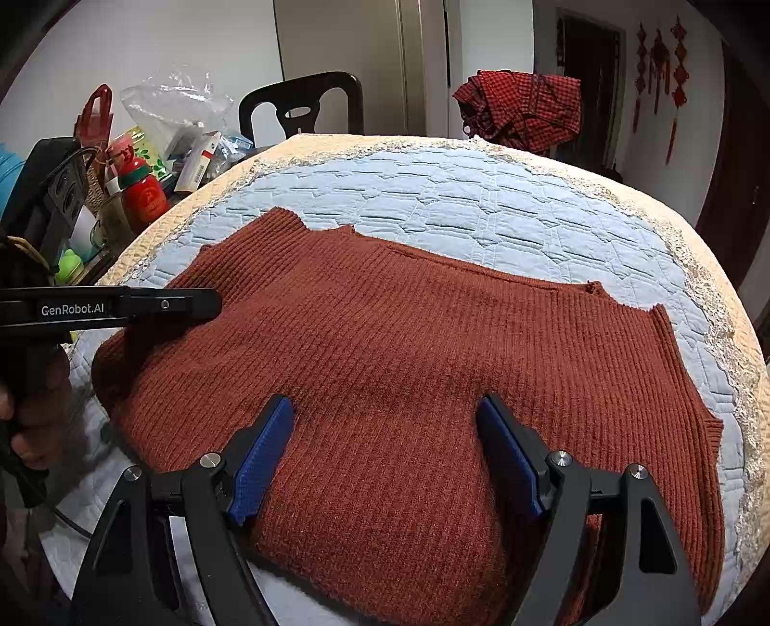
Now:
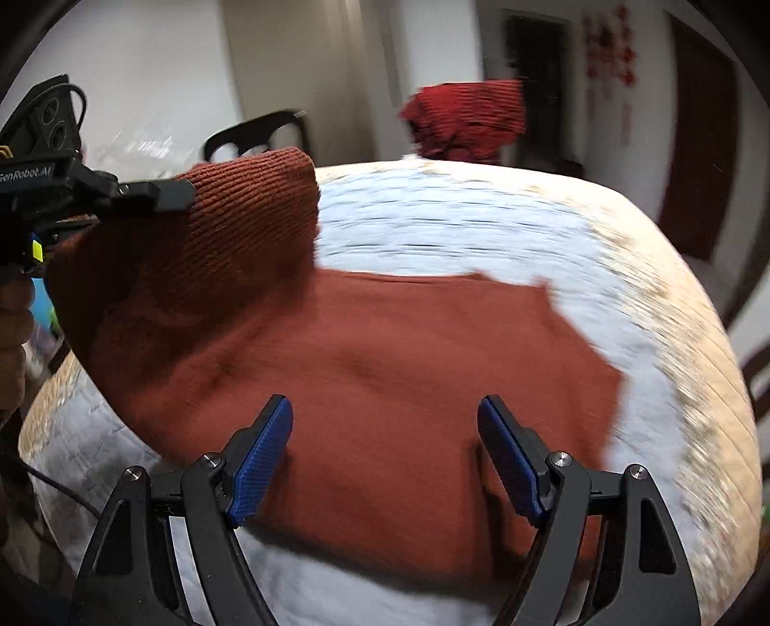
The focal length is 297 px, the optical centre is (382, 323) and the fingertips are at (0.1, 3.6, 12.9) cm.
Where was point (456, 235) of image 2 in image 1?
[548, 232]
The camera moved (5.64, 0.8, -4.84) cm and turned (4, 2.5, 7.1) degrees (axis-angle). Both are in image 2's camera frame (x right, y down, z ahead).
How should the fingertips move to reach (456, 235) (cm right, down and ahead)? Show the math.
Same point in image 1: (548, 232)
Lens distortion: too large to triangulate
Estimated depth ≈ 29.1 cm
Right of the camera ≈ 7.7 cm
Down from the camera ≈ -9.1 cm
From the fingertips = (right, down, depth) - fingertips = (7.7, -9.1, 29.1) - (0.1, 3.6, 12.9) = (7.6, -12.7, 16.2) cm
Between the fingers? no
